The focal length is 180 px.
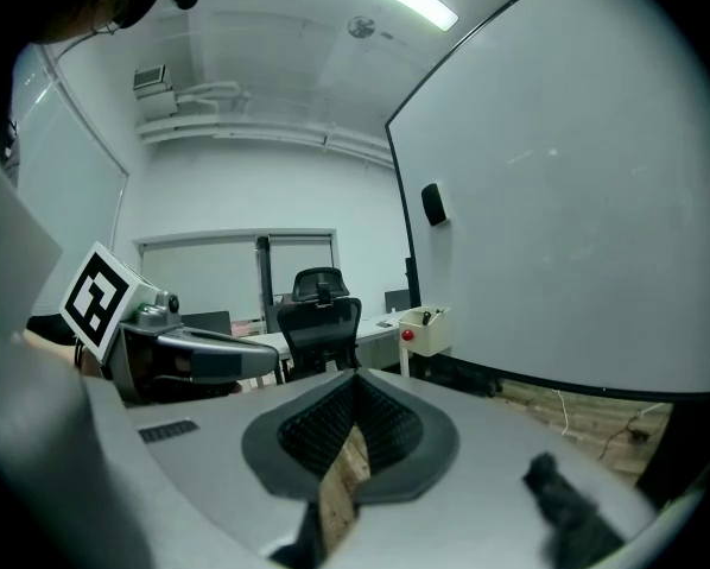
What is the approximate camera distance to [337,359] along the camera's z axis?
3.750 feet

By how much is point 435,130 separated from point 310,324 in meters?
1.062

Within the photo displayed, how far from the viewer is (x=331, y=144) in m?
1.803

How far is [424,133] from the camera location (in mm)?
434

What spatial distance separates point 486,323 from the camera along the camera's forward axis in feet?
1.177

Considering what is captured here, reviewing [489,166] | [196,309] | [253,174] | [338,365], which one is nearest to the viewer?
[489,166]

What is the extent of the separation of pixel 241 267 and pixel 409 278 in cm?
179.2

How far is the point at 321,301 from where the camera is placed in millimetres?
986

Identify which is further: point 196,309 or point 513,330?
point 196,309

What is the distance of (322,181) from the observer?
78.84 inches

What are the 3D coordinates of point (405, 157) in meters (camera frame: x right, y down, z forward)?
(0.174, -0.438, 0.529)

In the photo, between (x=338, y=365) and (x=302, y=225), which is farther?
(x=302, y=225)

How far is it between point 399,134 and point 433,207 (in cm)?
36.3

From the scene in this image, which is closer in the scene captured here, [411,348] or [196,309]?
[411,348]

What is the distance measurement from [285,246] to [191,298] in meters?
1.158

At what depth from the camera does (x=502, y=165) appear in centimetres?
26.8

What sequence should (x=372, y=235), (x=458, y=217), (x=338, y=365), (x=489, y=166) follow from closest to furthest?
1. (x=489, y=166)
2. (x=458, y=217)
3. (x=338, y=365)
4. (x=372, y=235)

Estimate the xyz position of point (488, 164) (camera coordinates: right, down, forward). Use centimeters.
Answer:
(29.5, -26.5, 29.6)

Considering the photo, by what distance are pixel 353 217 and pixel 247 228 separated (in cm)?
123.8

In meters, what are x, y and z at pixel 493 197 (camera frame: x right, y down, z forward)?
(0.298, -0.187, 0.307)

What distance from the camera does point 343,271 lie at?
208.9 cm

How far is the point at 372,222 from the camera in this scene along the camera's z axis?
7.529 feet

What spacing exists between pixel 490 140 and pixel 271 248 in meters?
2.003
